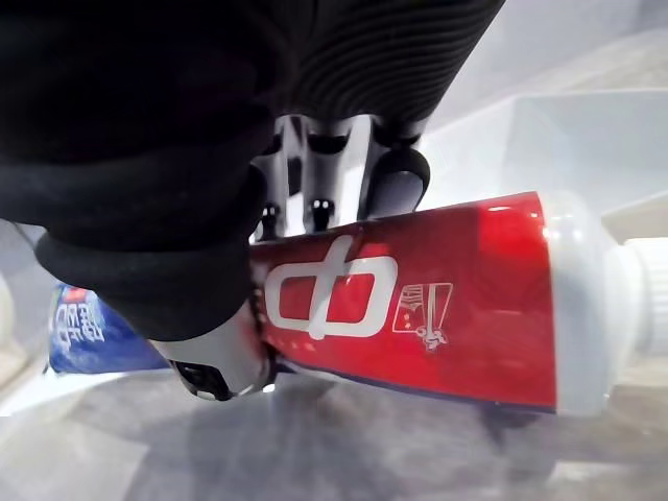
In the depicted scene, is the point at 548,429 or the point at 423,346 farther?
the point at 548,429

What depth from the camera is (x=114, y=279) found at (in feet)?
0.212

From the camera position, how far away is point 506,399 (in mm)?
70

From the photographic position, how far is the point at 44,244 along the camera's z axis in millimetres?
64

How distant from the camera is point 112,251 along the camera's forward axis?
0.063 meters

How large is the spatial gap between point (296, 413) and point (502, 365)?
8.7cm

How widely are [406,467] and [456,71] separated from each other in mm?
116

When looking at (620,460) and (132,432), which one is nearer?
(620,460)

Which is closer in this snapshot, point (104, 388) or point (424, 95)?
point (424, 95)

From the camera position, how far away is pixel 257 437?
12.7 cm

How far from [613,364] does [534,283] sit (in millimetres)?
21

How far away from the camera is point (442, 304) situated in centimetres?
7.4

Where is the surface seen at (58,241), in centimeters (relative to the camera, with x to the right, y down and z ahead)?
(-5.3, -0.4, 6.3)

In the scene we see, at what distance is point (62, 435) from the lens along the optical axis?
155 millimetres

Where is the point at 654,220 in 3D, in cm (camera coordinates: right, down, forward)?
(13.7, -1.6, 12.9)

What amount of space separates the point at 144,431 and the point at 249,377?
3.15 inches

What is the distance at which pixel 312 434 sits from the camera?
0.120 metres

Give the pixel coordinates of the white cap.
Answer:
(652, 297)
